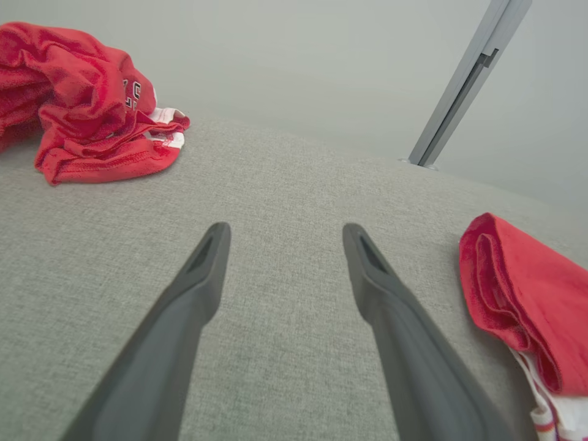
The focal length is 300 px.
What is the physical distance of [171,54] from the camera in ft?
2.046

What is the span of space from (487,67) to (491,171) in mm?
245

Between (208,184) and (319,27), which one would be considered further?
(319,27)

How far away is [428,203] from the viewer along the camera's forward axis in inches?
12.48

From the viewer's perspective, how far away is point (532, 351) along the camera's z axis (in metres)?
0.164

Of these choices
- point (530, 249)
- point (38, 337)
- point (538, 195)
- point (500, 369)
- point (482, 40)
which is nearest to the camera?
point (38, 337)

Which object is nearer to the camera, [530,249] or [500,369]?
[500,369]

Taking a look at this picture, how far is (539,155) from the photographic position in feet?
2.144

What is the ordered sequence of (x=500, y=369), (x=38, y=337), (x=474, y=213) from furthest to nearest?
(x=474, y=213) → (x=500, y=369) → (x=38, y=337)

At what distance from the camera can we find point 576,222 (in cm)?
38.4

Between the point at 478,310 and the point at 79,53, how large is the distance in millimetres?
347

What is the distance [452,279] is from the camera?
9.24 inches

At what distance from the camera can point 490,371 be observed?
0.606ft

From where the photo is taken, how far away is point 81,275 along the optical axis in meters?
0.177

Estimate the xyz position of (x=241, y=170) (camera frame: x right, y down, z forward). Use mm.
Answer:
(-52, -49, 290)

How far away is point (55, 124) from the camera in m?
0.222

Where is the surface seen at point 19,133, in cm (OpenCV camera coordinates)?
(-23.7, -7.5, 24.6)

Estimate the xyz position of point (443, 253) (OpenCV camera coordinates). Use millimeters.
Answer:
(129, 28, 256)

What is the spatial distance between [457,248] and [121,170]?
0.293m

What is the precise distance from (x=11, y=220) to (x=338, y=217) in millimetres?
241

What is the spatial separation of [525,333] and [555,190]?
0.749 meters

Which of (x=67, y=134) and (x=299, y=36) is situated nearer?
(x=67, y=134)

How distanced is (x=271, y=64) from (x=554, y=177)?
70.5cm
